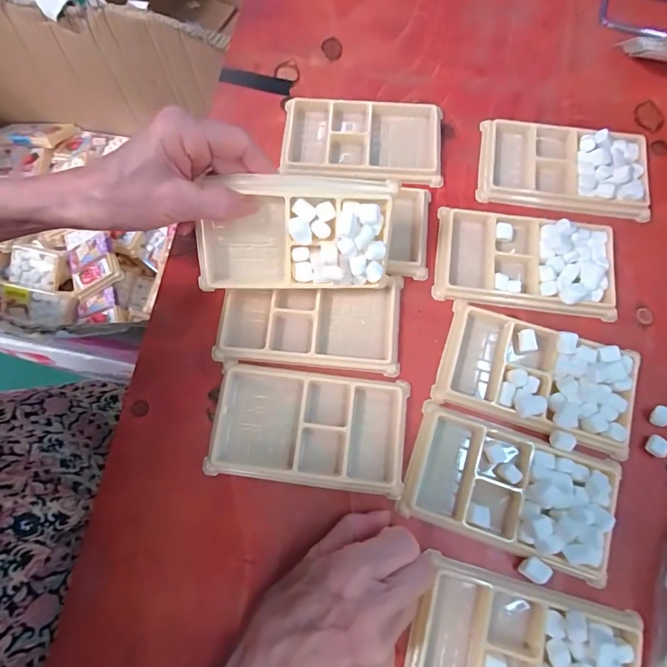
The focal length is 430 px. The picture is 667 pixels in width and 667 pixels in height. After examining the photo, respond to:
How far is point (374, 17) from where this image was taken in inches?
16.56

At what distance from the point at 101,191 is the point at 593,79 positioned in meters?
0.435

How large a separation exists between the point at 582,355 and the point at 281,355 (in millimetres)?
215

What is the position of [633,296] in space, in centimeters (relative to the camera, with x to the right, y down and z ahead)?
(23.3, -2.9, 34.1)

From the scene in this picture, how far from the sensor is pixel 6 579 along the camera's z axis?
279mm

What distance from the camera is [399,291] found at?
342 millimetres

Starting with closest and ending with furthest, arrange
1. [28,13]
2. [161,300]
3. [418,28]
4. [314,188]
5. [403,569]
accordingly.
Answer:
[403,569] < [314,188] < [161,300] < [418,28] < [28,13]

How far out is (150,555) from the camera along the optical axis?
0.287m

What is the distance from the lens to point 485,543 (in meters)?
0.293

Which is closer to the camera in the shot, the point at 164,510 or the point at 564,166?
the point at 164,510

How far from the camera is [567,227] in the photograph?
338mm

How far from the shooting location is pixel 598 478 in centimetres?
28.9

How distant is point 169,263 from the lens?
34.6 cm

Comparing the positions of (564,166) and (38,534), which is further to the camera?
(564,166)

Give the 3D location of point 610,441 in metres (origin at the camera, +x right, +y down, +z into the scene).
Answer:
(0.191, 0.074, 0.302)

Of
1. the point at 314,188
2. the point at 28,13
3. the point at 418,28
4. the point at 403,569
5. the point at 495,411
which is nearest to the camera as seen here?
the point at 403,569

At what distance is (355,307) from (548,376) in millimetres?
148

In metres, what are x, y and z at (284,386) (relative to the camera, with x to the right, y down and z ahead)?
(-0.038, 0.040, 0.324)

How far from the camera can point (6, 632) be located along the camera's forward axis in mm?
275

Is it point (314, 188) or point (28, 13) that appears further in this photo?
point (28, 13)

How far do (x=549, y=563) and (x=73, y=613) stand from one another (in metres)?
0.312

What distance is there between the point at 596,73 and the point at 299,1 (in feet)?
0.965

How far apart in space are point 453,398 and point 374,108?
10.21 inches
